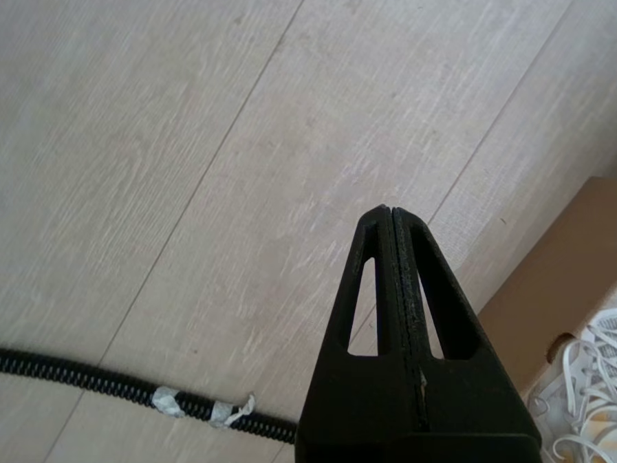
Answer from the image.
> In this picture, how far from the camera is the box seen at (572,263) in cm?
38.0 cm
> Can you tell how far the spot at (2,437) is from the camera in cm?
48.4 cm
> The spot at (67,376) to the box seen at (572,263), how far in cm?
49.8 cm
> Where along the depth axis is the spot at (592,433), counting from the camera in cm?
36.3 cm
